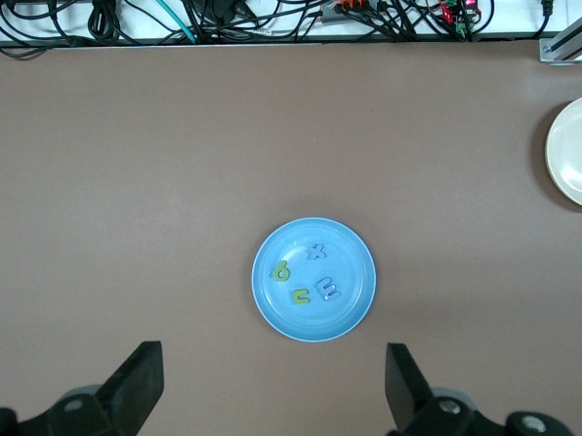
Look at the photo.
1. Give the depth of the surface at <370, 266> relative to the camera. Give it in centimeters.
Around 60.9 cm.
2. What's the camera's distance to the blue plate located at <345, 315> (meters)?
Roughly 0.616 m.
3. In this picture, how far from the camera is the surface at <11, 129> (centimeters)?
It's roughly 64.3 cm from the lens.
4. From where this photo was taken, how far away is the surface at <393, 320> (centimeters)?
Depth: 62.8 cm.
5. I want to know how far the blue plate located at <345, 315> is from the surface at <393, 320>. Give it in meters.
Best guess: 0.084 m.
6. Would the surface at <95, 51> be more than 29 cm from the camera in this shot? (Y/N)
Y
